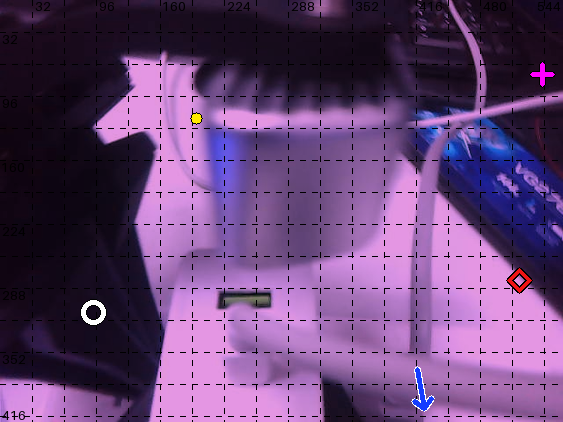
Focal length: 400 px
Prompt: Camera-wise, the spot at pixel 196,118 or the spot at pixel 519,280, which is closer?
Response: I'd say the spot at pixel 519,280.

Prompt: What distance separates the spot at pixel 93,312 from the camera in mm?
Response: It's about 110 millimeters away.

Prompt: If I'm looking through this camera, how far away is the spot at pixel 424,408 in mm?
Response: About 152 millimeters.

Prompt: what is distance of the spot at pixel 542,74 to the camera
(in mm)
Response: Roughly 285 millimeters.

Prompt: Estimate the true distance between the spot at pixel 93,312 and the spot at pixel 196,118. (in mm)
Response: Around 173 millimeters, point to point.

